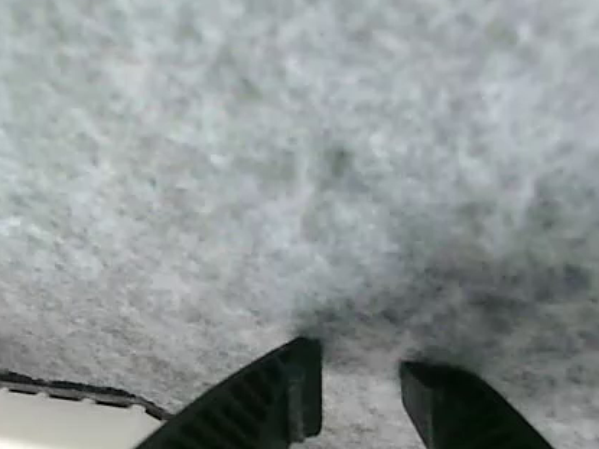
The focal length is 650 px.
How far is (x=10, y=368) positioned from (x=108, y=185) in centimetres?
10.3

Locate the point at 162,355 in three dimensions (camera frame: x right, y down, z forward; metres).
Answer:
(-0.027, 0.026, 0.133)

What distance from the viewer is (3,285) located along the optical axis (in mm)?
132

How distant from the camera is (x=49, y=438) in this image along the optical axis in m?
0.159

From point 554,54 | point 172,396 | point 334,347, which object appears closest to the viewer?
point 554,54

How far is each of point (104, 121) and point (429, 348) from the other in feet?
0.177

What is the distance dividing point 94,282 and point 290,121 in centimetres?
6.2

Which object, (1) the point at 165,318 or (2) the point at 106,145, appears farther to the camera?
(1) the point at 165,318

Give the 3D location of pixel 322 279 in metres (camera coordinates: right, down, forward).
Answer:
(0.003, 0.008, 0.092)

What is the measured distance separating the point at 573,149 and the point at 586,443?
0.063 meters

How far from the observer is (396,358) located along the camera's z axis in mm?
101

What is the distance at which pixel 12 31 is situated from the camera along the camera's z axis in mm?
75

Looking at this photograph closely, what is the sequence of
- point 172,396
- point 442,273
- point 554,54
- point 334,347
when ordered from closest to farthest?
1. point 554,54
2. point 442,273
3. point 334,347
4. point 172,396

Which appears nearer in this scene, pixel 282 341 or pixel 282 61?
pixel 282 61

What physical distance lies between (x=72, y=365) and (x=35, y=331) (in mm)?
14

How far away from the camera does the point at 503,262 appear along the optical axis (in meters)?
0.075

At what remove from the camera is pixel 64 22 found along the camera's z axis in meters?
0.071

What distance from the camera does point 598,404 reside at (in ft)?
0.297

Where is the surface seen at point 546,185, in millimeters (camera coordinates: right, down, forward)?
(25, -4, 64)

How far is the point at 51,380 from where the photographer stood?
0.560 ft

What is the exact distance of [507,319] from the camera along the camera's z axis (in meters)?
0.083

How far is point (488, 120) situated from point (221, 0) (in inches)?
1.07

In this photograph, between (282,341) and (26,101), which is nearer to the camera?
(26,101)
